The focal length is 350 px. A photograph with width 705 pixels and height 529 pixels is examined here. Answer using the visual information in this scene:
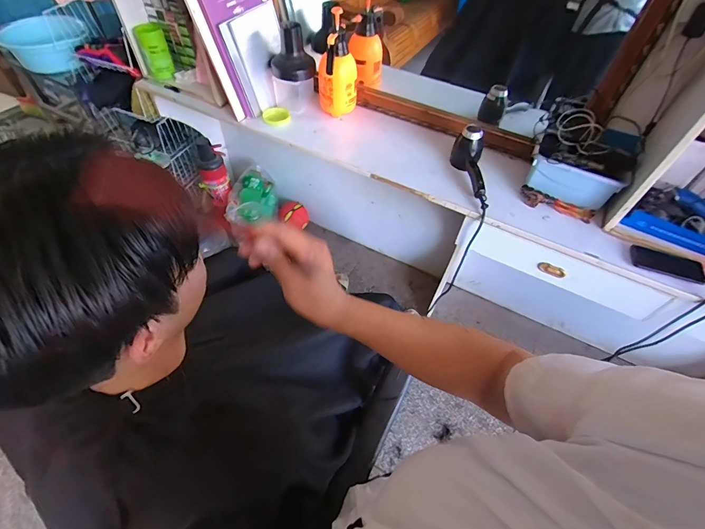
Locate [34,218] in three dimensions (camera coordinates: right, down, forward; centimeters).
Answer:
(-20.2, -2.9, 22.1)

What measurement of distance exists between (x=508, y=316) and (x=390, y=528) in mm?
1526

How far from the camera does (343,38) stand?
109.9cm

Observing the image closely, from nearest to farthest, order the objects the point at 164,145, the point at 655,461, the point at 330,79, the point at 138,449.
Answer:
the point at 655,461, the point at 138,449, the point at 330,79, the point at 164,145

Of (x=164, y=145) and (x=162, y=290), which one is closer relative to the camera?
(x=162, y=290)

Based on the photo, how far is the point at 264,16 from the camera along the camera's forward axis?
3.869 feet

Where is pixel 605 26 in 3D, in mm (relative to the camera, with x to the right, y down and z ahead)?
(1141, -1075, 1571)

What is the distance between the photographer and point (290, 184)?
6.075ft

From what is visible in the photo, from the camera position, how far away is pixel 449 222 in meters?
1.401

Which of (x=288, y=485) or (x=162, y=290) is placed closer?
(x=162, y=290)

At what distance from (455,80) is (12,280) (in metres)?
1.538

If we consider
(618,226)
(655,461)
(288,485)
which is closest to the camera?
(655,461)

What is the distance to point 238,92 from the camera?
1157mm

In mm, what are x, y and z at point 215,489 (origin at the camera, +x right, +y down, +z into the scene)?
(-171, 280, 433)

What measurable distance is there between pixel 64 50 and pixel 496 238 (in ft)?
5.919

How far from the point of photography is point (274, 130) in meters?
1.177

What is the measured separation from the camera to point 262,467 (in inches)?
17.78

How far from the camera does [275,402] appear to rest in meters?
0.483

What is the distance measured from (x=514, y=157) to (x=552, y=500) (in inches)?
43.02

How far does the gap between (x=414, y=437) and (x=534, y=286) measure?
764mm

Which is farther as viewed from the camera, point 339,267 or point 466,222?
point 339,267

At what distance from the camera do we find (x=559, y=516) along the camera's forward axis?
19.1 cm

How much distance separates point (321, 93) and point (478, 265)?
92.3cm
